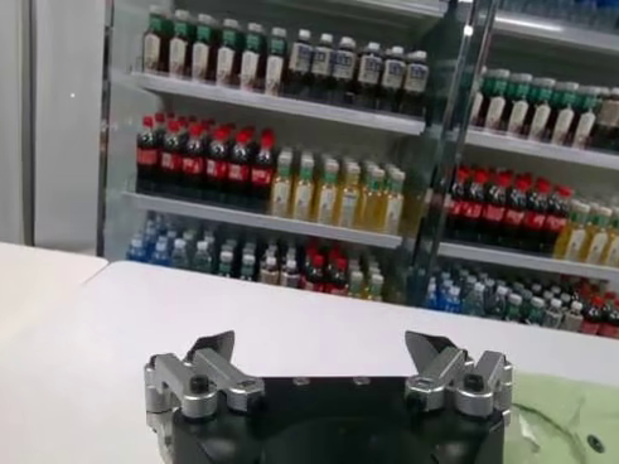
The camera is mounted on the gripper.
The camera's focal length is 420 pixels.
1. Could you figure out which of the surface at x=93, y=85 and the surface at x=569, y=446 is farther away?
The surface at x=93, y=85.
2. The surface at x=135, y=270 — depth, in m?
0.58 m.
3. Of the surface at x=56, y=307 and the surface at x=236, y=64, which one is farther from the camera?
The surface at x=236, y=64.
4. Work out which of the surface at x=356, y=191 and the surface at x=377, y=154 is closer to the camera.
The surface at x=356, y=191.
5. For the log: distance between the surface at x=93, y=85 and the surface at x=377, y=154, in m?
1.24 m.
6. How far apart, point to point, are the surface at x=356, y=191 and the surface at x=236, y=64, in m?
0.53 m.
